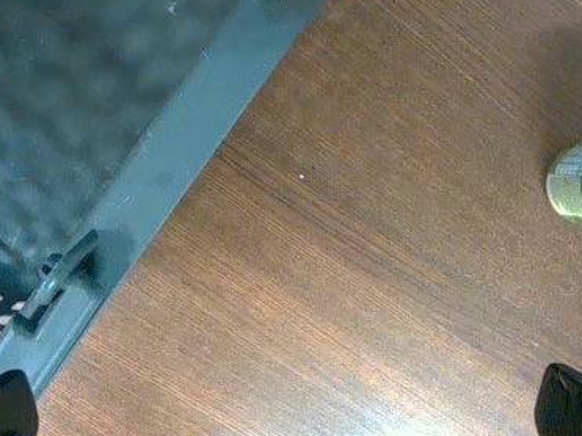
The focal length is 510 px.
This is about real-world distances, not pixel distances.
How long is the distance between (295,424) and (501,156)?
280 mm

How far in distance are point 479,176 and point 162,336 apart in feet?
0.948

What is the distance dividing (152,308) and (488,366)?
28.5 centimetres

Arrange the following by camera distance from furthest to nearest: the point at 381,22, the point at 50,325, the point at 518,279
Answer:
the point at 518,279 > the point at 381,22 > the point at 50,325

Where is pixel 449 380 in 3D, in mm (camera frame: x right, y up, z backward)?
(134, -138, -432)

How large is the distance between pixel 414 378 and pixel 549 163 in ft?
0.694

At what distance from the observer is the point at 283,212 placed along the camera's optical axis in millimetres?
408

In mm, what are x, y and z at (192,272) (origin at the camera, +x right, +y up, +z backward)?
(-79, -43, -408)

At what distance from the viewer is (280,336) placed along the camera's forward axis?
0.418 m

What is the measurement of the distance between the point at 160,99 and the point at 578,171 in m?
0.310

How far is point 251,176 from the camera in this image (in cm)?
40.4

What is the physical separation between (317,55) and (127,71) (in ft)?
0.471

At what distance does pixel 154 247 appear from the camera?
1.328 feet

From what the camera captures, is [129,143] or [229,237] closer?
[129,143]

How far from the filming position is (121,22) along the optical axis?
356 mm

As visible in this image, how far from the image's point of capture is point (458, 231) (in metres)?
0.420

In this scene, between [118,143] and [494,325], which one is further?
[494,325]

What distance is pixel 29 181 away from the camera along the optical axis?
36.3 cm

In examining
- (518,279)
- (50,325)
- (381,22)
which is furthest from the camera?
(518,279)

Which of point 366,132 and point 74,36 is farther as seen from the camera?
point 366,132

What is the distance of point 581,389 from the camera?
0.084 m

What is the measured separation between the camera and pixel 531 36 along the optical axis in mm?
408

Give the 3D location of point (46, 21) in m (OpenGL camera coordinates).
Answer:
(-0.171, 0.138, -0.353)
